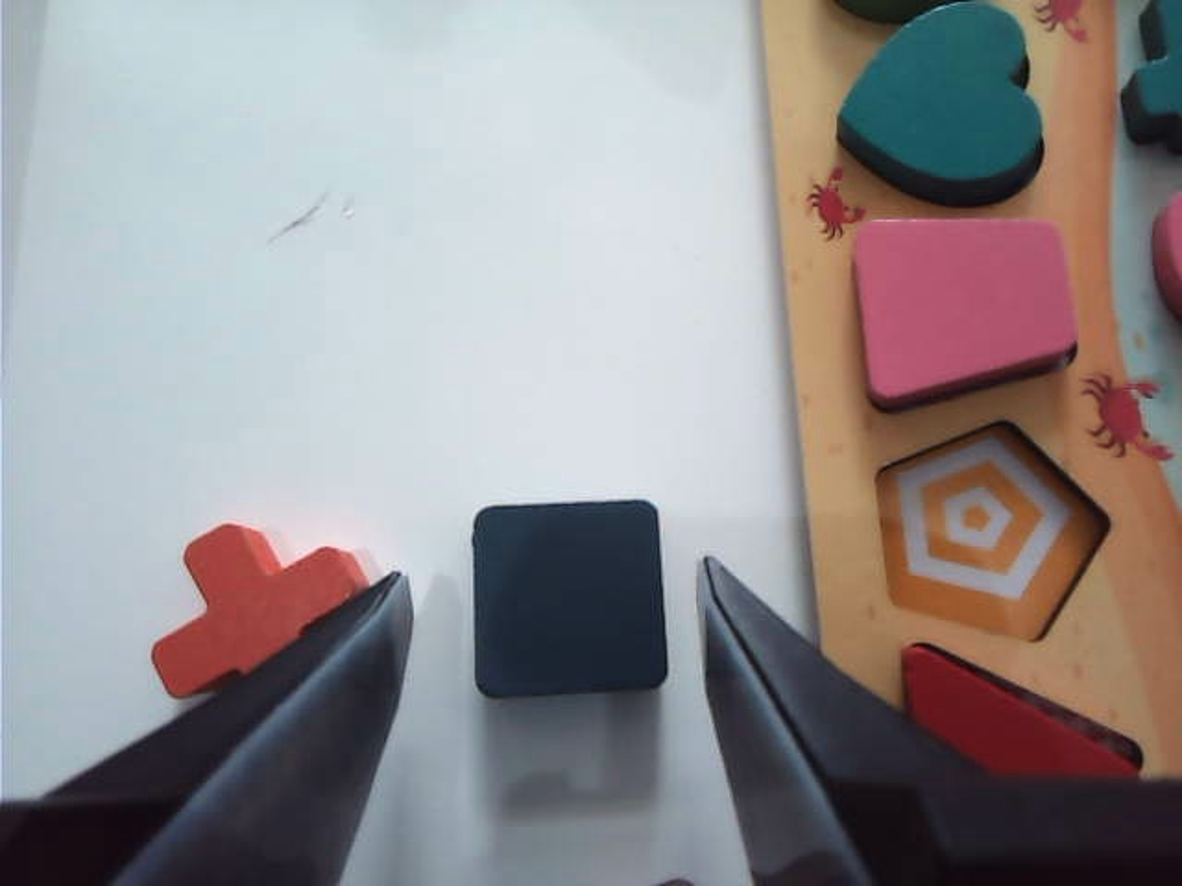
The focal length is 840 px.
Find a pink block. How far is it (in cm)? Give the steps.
Pixel: (966, 311)
Edges: (955, 219), (976, 386)
Span in the image = √((976 - 955)² + (386 - 219)²) = 168 px
Real span ≈ 3.2 cm
Distance = focal length · real span / span in the image = 840 · 3.2 / 168 = 16.0 cm
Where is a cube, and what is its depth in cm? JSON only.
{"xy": [571, 595], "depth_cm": 13.5}
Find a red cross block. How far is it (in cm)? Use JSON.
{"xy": [250, 606], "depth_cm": 14.8}
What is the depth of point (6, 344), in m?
0.173
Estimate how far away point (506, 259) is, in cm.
18.0
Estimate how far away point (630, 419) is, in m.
0.174
